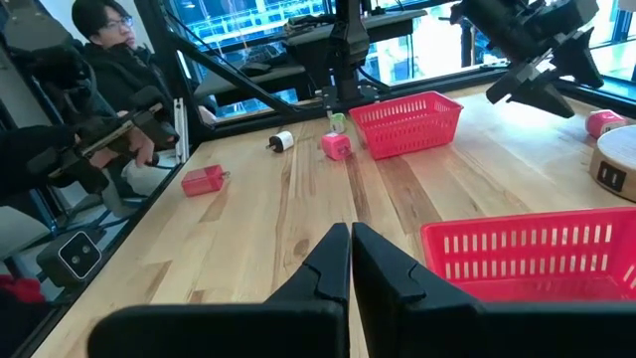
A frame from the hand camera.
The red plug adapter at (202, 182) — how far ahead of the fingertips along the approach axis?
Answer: The forward distance from the fingertips along the gripper's axis to the red plug adapter at (202, 182) is 0.373 meters.
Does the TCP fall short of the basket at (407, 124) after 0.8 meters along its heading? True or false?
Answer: False
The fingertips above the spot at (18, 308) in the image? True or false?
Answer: True.
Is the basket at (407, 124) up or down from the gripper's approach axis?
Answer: In the gripper frame, pointing straight at the basket at (407, 124) requires the gripper to move down.
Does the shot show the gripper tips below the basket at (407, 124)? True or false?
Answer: True.
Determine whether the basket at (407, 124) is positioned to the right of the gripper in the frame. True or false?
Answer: True
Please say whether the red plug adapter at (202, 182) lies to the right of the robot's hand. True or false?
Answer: False
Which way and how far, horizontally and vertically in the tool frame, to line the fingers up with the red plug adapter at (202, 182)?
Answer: To line the gripper up with the red plug adapter at (202, 182) in its own frame, it should move 0.204 meters to the left and 0.126 meters down.
